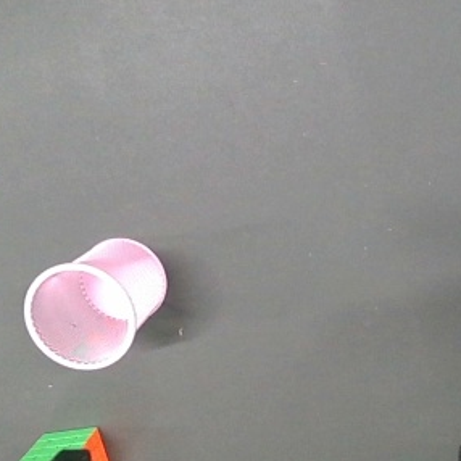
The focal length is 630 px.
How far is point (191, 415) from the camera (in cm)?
62.0
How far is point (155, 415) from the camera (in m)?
0.623
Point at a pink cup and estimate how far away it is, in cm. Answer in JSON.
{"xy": [84, 308], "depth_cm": 56.4}
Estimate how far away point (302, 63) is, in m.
0.520
